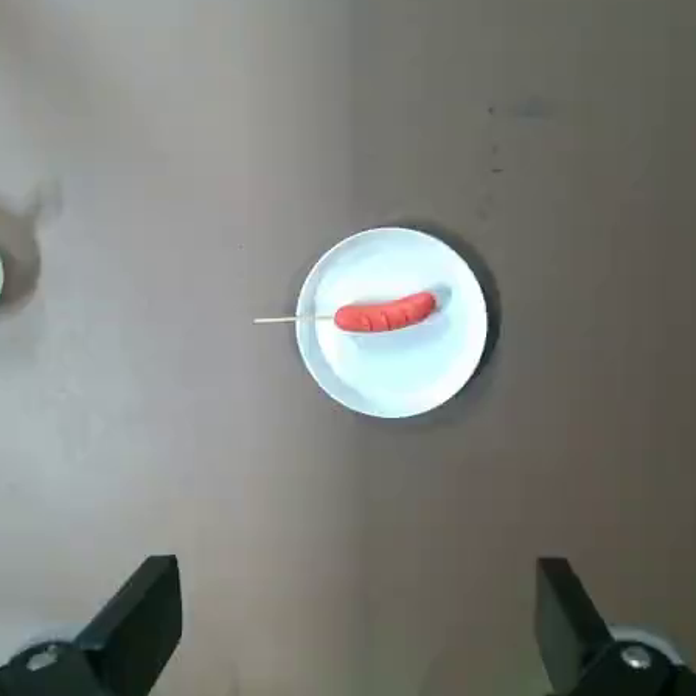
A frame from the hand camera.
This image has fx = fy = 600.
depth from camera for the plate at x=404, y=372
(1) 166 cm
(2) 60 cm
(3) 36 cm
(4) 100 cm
2
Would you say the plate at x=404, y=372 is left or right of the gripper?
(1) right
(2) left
1
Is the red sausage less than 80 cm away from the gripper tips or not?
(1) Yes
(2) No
1
